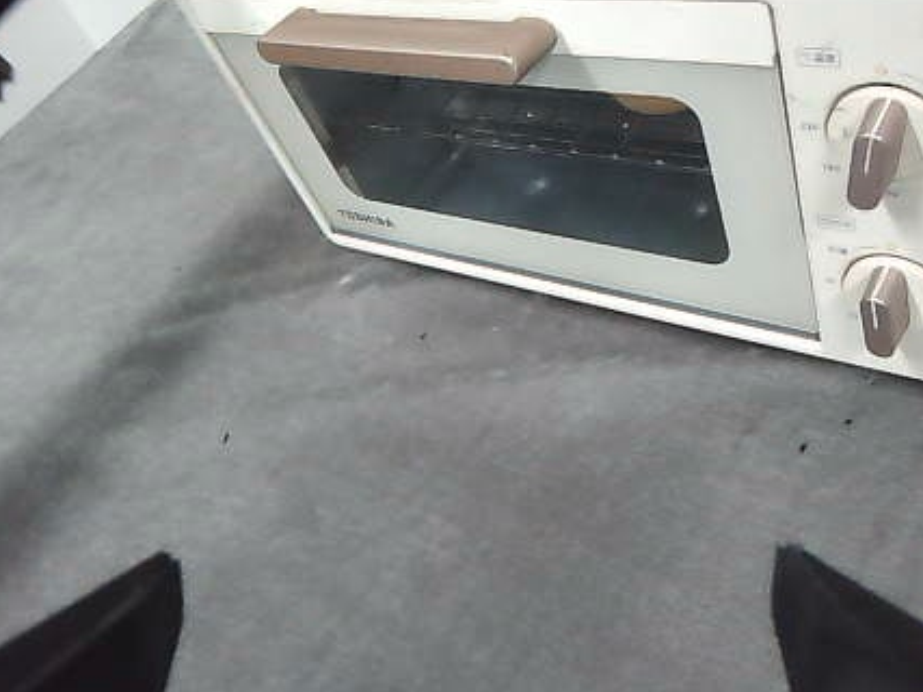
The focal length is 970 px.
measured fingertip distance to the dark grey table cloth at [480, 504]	13.2 inches
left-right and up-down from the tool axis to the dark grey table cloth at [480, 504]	right by 0.1 inches and down by 6.3 inches
